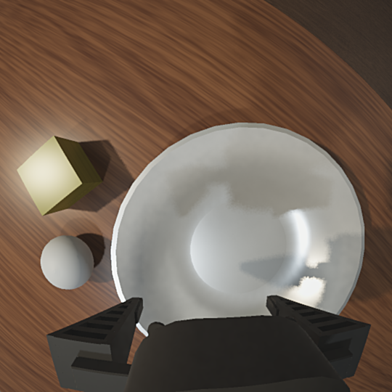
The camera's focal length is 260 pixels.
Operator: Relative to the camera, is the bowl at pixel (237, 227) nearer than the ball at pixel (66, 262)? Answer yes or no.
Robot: no
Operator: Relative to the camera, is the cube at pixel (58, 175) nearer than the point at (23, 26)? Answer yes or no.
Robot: yes
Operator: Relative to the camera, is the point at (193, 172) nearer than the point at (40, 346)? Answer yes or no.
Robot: yes
